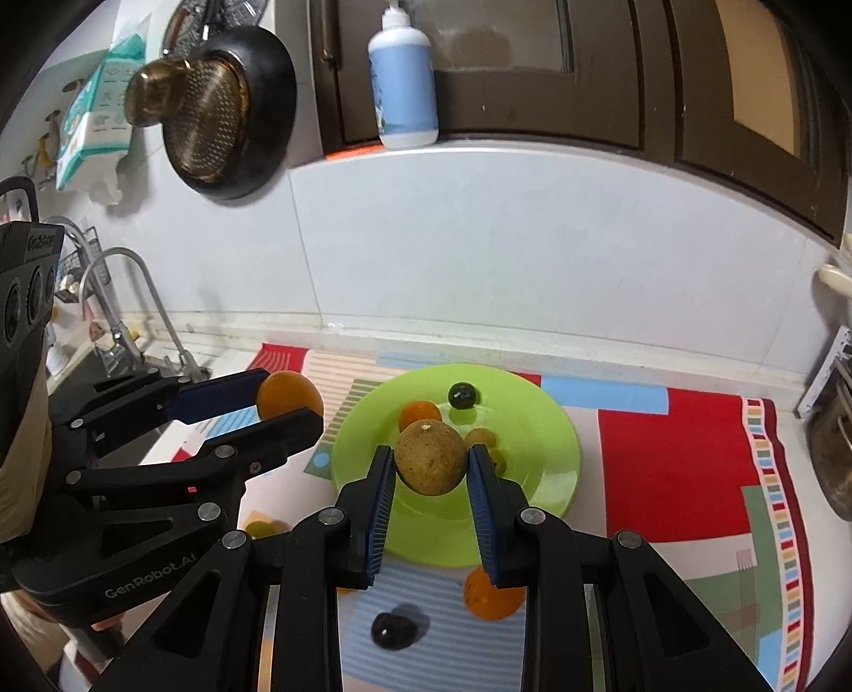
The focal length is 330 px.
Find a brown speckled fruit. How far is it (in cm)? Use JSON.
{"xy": [430, 456], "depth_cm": 10.7}
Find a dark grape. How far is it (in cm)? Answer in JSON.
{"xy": [464, 395], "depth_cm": 32.0}
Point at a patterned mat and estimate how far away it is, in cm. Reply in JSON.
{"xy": [666, 474], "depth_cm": 24.4}
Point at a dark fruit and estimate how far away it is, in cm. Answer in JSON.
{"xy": [394, 629], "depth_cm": 15.6}
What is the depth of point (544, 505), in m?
0.231
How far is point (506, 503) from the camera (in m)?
0.083
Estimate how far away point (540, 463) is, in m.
0.266
